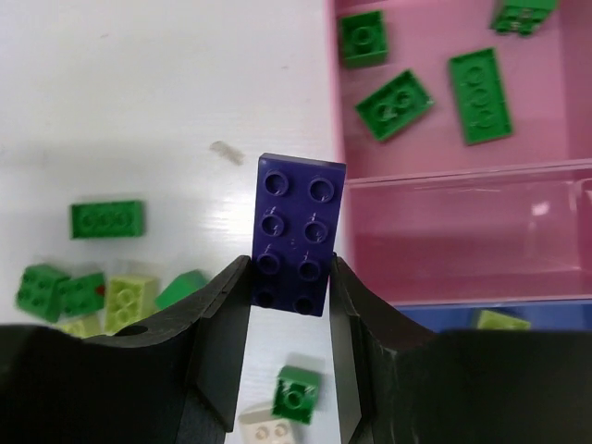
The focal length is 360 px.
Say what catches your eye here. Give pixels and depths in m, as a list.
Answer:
- pink containers (435, 235): 0.275 m
- dark purple lego (298, 234): 0.136 m

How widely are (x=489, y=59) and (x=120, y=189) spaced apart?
0.313 metres

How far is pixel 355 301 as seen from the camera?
96 mm

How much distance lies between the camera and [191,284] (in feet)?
0.922

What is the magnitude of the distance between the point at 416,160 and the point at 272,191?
0.179 metres

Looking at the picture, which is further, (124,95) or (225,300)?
(124,95)

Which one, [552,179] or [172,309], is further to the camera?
[552,179]

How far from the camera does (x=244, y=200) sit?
30.1cm

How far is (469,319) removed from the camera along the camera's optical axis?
0.271 m

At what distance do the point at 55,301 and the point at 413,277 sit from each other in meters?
0.305

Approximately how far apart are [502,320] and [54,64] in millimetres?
429

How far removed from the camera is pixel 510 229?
0.876 feet

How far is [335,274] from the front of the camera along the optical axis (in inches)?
4.84

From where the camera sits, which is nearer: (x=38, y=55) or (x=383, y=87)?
(x=383, y=87)

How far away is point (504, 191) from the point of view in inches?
10.56

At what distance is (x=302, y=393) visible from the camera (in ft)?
0.903

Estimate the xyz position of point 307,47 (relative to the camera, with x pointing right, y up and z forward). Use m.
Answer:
(0.003, 0.139, 0.292)

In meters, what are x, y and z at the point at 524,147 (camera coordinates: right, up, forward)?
(0.163, 0.053, 0.266)
